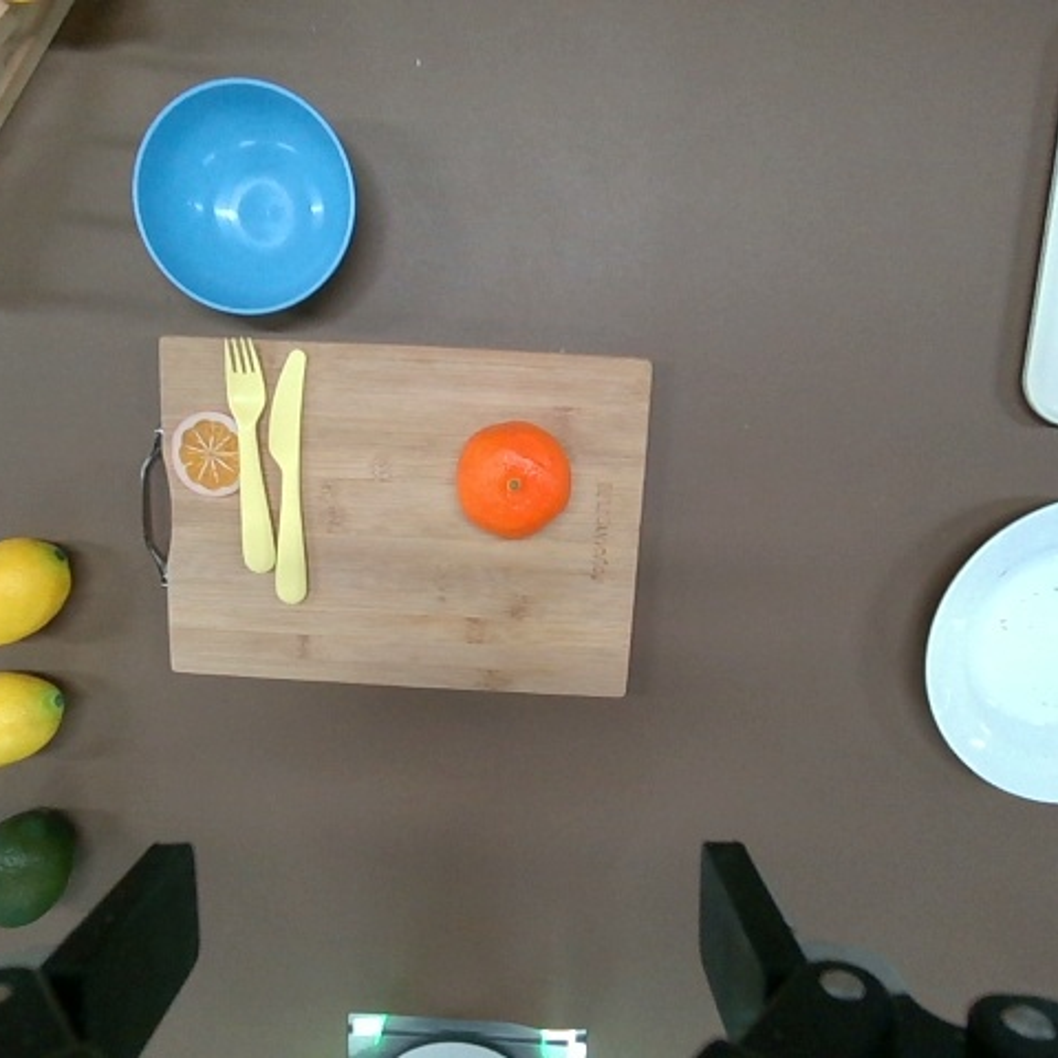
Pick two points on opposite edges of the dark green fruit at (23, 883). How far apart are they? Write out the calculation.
True size: about 7.9 cm
Endpoints: (23, 812), (23, 924)
Apparent size = 924 - 812 = 112 px
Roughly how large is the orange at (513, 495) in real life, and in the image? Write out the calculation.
True size: about 7.2 cm
Endpoints: (513, 422), (513, 536)
Apparent size = 536 - 422 = 114 px
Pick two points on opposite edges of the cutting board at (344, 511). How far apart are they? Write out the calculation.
True size: about 32.5 cm
Endpoints: (170, 503), (637, 527)
Apparent size = sqrt((637 - 170)^2 + (527 - 503)^2) = 468 px
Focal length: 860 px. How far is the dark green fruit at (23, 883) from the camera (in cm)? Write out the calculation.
Distance from the camera = focal length * true size / apparent size = 860 * 7.9 / 112 = 60.7 cm
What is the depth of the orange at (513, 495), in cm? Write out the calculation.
Distance from the camera = focal length * true size / apparent size = 860 * 7.2 / 114 = 54.3 cm
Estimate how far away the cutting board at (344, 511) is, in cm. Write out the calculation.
Distance from the camera = focal length * true size / apparent size = 860 * 32.5 / 468 = 59.7 cm
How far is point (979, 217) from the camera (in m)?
0.56
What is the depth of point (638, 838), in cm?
64.9
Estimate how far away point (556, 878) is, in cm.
65.7
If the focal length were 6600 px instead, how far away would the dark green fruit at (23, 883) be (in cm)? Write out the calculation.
Distance from the camera = focal length * true size / apparent size = 6600 * 7.9 / 112 = 465.5 cm
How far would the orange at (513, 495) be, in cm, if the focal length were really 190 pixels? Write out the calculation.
Distance from the camera = focal length * true size / apparent size = 190 * 7.2 / 114 = 12.0 cm
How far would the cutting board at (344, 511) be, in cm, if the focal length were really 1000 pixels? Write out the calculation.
Distance from the camera = focal length * true size / apparent size = 1000 * 32.5 / 468 = 69.4 cm
